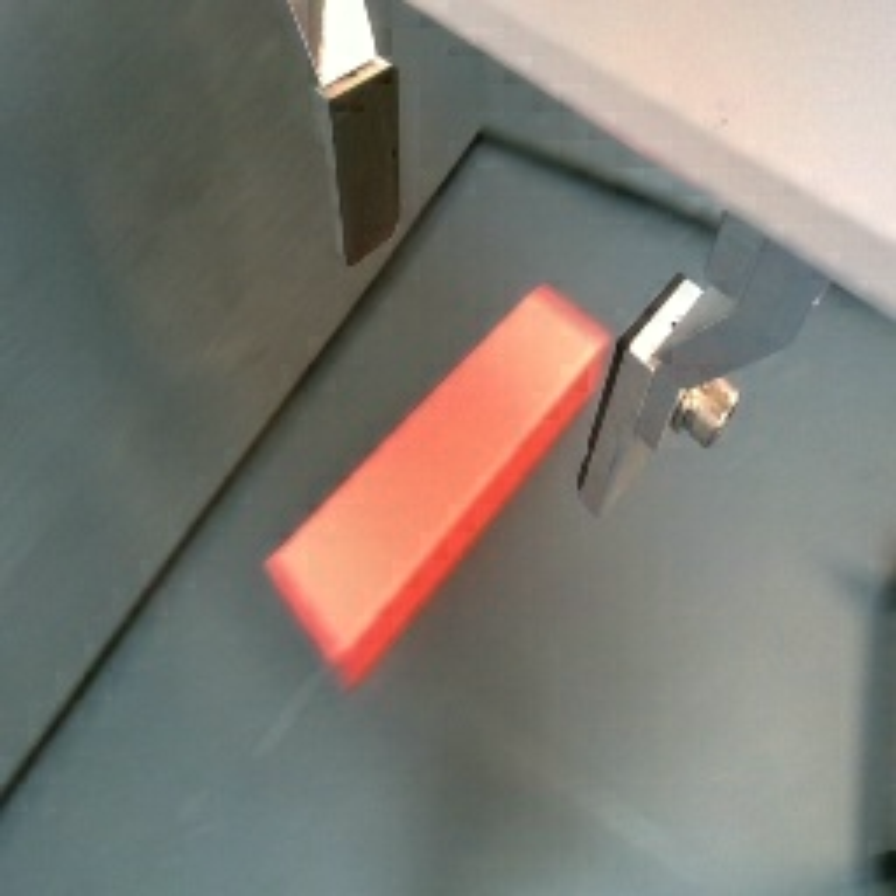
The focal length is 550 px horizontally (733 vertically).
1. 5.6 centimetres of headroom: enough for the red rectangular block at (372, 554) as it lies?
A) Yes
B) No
A)
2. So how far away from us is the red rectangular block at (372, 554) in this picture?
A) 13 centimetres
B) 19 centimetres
B)
